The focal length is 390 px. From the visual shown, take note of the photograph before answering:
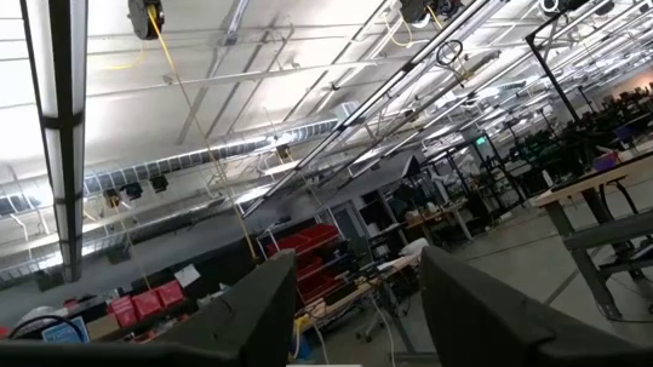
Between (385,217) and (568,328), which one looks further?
(385,217)

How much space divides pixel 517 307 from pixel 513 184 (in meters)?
5.785

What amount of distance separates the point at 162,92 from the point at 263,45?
3.019ft

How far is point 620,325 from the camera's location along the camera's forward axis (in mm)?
2227

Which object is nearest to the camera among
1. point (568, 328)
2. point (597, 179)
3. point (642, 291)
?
point (568, 328)

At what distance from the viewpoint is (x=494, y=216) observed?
5389 mm

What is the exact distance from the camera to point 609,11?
177.41 inches

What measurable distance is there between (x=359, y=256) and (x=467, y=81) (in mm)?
2868

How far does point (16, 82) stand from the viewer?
8.104 ft

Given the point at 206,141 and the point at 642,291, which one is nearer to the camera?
the point at 642,291

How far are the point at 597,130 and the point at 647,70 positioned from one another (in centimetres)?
294.5

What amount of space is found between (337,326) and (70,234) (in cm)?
307.2

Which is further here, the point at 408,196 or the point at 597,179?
the point at 408,196

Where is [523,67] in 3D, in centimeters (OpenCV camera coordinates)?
(262.0, -154.0, 529.3)

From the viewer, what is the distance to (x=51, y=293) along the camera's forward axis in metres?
4.203

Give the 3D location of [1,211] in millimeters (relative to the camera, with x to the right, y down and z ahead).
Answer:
(-2707, 233, 3169)

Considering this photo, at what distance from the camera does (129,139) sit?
354.6 centimetres

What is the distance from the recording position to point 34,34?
136.4cm

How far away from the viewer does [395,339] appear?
11.209ft

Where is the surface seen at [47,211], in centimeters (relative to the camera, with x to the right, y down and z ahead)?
(-265.9, 26.7, 364.5)

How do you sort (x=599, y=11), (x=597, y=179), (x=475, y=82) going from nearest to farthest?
1. (x=597, y=179)
2. (x=599, y=11)
3. (x=475, y=82)

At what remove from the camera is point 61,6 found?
1.270 metres

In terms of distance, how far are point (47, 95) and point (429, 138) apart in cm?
459.3
